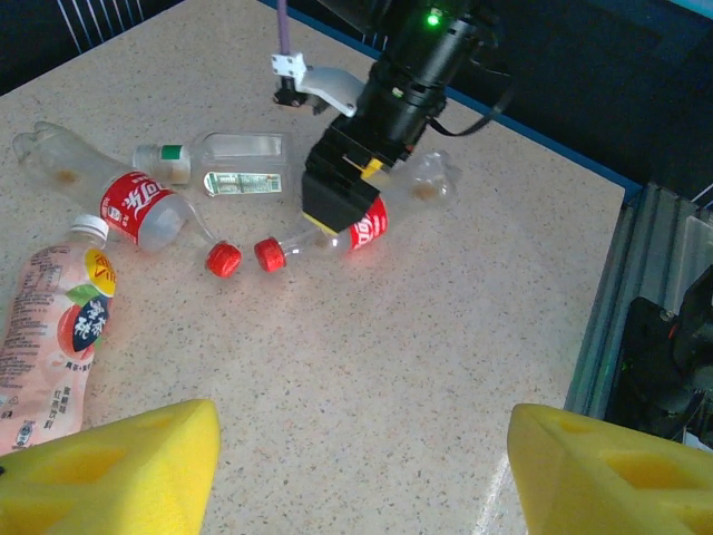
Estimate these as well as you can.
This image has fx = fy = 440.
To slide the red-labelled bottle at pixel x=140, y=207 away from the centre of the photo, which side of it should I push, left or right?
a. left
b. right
b

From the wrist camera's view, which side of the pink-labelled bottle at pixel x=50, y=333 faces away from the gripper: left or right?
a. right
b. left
b

